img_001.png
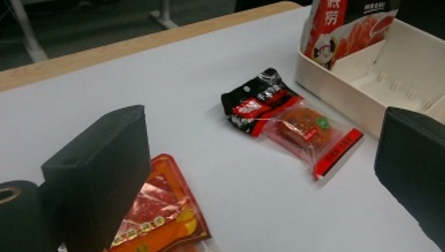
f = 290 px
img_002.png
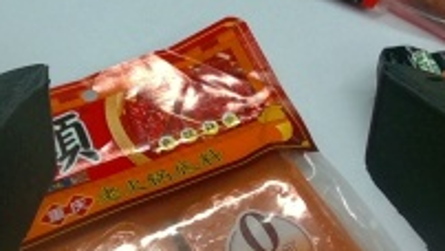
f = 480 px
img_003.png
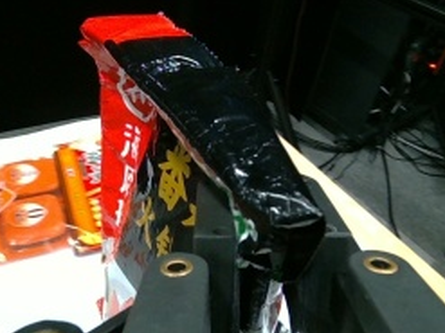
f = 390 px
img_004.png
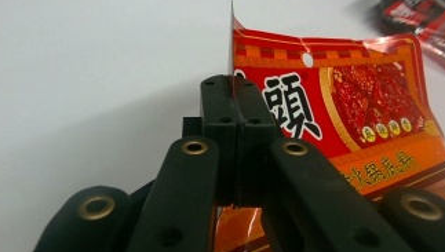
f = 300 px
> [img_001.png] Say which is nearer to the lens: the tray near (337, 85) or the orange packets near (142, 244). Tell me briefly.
The orange packets is nearer the lens.
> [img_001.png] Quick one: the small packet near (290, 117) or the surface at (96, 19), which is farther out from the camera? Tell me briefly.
The surface at (96, 19) is the farther one.
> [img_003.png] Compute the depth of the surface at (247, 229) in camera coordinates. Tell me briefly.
Roughly 8.0 centimetres.
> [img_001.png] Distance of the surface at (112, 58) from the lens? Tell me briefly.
The depth is 45.4 centimetres.
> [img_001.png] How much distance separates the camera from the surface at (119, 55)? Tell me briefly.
46.2 centimetres.
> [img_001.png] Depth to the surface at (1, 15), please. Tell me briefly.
Approximately 173.3 centimetres.
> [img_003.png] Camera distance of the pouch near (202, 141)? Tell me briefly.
8.9 centimetres.
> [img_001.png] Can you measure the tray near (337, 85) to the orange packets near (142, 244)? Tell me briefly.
It's about 28.3 centimetres.
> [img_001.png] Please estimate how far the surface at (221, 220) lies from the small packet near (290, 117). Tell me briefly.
Estimated: 14.7 centimetres.
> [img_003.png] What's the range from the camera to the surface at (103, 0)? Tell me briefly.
Roughly 120.8 centimetres from the viewpoint.
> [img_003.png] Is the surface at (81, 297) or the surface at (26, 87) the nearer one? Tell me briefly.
Going with the surface at (81, 297).
